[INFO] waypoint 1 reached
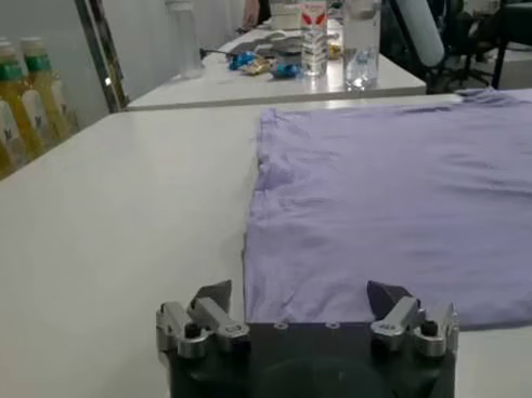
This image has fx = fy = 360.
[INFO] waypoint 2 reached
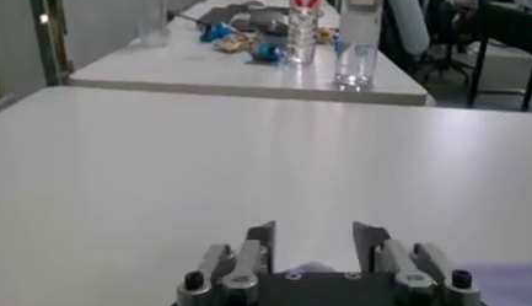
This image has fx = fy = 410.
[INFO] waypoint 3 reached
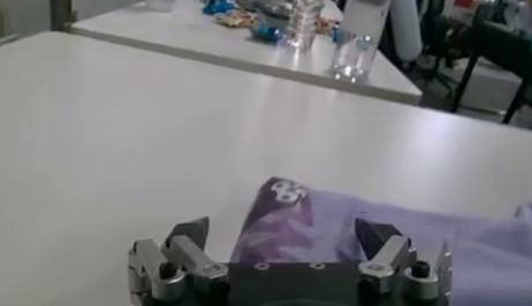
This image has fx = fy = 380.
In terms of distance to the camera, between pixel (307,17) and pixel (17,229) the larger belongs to pixel (307,17).
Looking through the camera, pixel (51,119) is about 13.0 inches away.
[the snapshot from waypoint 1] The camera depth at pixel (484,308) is 7.8 inches.
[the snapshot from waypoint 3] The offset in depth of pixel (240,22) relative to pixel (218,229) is 22.1 inches.
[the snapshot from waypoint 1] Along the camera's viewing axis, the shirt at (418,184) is 13.1 inches out.
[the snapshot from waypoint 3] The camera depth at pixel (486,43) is 106.2 inches.
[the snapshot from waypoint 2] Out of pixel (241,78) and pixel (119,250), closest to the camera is pixel (119,250).
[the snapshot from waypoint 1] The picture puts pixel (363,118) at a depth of 19.7 inches.
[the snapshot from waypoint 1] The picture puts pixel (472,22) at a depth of 129.9 inches.
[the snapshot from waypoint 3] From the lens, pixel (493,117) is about 127.6 inches away.
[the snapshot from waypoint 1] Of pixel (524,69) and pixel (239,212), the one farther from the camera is pixel (524,69).
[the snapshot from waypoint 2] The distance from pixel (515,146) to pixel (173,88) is 19.4 inches.
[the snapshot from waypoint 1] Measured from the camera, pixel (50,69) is 27.9 inches away.
